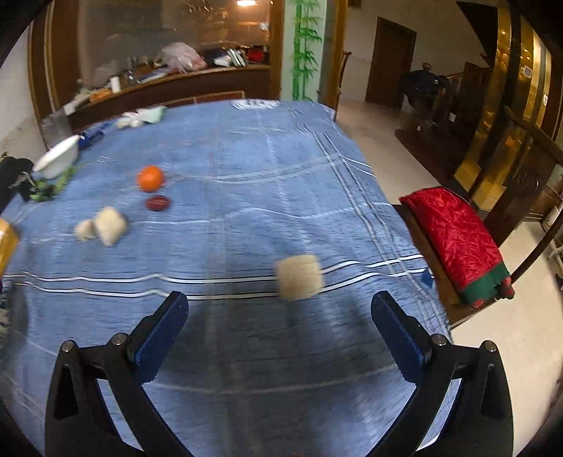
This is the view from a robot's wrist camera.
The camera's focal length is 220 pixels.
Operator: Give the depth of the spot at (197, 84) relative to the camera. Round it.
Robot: Somewhere near 0.68 metres.
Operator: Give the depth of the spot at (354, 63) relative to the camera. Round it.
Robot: Somewhere near 2.96 metres.
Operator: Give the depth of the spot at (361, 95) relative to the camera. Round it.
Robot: Somewhere near 3.45 metres.
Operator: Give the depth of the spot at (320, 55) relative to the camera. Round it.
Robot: Somewhere near 0.75 metres.
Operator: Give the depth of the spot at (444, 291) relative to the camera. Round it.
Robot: Somewhere near 0.45 metres.
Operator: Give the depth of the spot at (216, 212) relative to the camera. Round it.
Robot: Somewhere near 0.22 metres.
